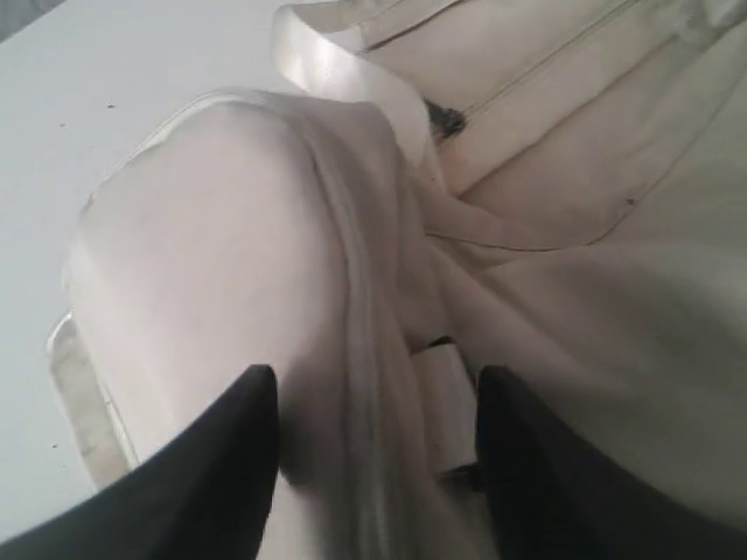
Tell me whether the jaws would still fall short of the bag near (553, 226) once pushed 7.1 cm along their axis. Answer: yes
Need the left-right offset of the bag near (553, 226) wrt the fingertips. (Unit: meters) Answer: right: 0.09 m
